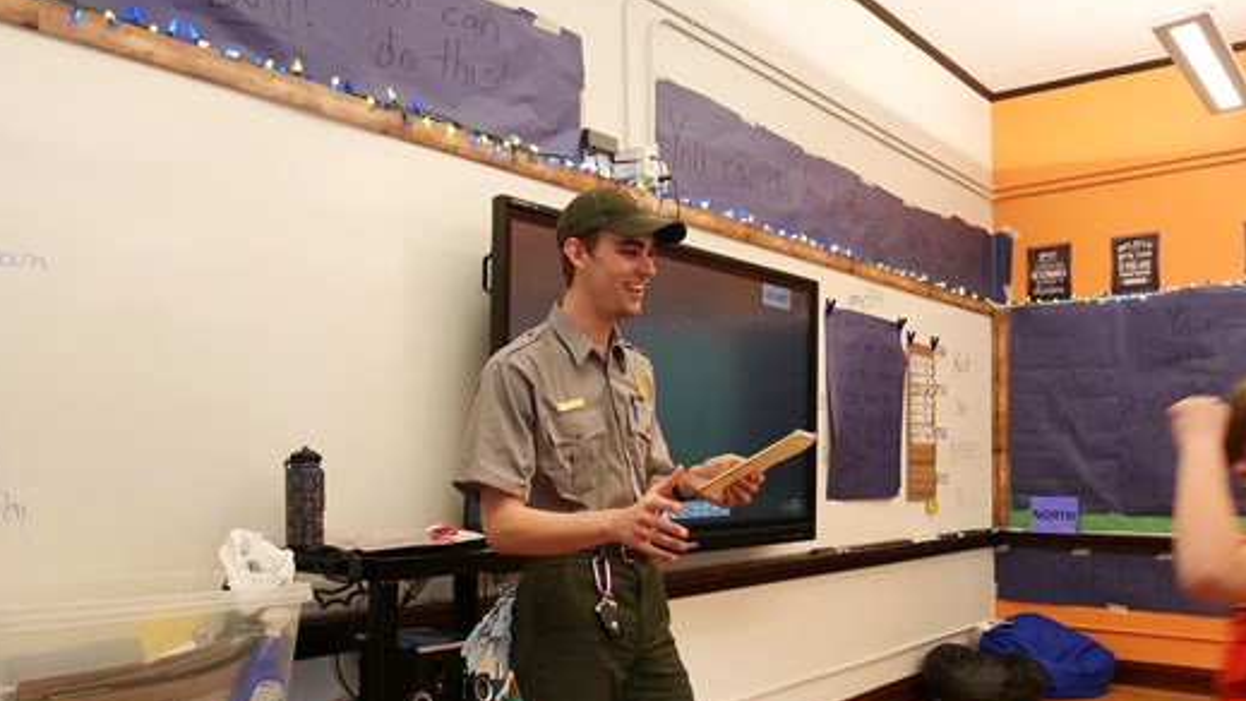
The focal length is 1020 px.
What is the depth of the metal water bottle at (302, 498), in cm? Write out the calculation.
Edges: (304, 446), (306, 549)
Physical size ≈ 22.5 cm
Size in pixels = √((306 − 304)² + (549 − 446)²) = 103 px
Depth = focal length × physical size ÷ size in pixels = 1020 × 22.5 ÷ 103 = 222.8 cm
